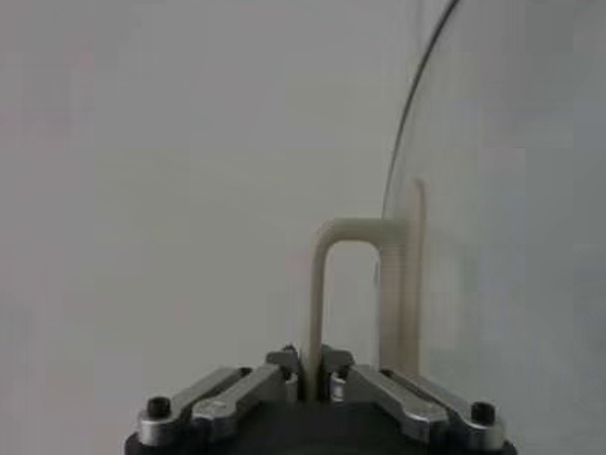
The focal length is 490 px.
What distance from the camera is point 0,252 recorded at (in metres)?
0.545

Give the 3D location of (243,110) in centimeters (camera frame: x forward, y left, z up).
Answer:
(57.2, 7.0, 13.6)

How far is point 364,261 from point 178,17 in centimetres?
35.6

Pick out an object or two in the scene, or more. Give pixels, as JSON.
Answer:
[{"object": "glass cover", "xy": [585, 226]}, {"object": "handle", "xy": [317, 279]}]

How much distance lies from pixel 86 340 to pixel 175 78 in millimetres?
317

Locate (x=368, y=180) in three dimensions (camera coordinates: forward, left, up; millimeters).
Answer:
(581, -76, 55)

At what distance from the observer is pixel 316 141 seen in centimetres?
57.7

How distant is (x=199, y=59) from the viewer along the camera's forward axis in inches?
22.43

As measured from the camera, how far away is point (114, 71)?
0.562 metres

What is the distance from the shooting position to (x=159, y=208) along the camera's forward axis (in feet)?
1.841

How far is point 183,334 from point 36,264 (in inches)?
7.28

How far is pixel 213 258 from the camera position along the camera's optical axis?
56.4cm

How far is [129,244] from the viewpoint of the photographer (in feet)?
1.828

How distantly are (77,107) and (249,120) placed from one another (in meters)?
0.198

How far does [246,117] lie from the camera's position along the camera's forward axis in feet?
1.877
